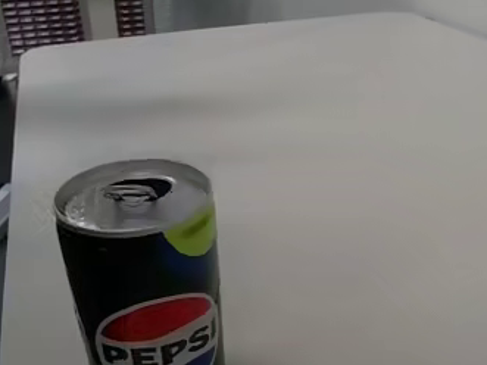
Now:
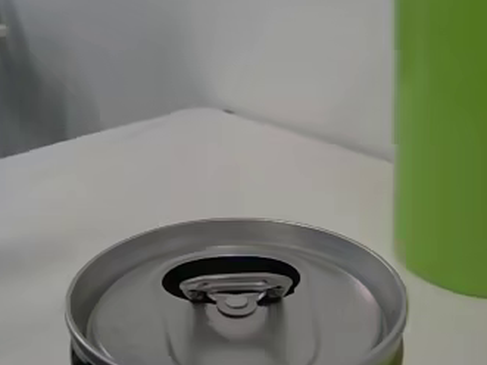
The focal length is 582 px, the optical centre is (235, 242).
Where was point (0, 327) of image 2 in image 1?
[205, 150]
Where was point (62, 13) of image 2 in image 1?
out of view
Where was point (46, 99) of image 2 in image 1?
[231, 0]
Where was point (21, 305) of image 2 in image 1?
[223, 137]
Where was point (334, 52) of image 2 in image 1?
out of view
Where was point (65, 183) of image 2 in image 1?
[262, 56]
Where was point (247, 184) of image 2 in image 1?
[445, 81]
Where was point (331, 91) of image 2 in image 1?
out of view
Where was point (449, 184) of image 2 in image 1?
out of view
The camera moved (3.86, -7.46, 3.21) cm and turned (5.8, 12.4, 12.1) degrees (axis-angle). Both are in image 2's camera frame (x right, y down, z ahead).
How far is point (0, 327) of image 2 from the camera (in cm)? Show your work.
In image 1: (205, 150)
Lens distortion: small
With the camera's turn undone = (205, 150) rotated by (-5.8, -12.4, -12.1) degrees = (64, 229)
Shift in y = 229 - 327 = -98 px
Pixels from centre = 229 - 242 = -13 px
Depth = (focal length * move down - pixels from centre * move ahead) / shift = (582 * (-7.46) - (-13) * 3.21) / (-98) = (-4341.72 - (-41.73)) / (-98) = -4299.99 / (-98) = 43.9 cm
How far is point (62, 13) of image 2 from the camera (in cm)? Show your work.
In image 1: out of view, so can't triangulate
Depth ~ 142.1 cm
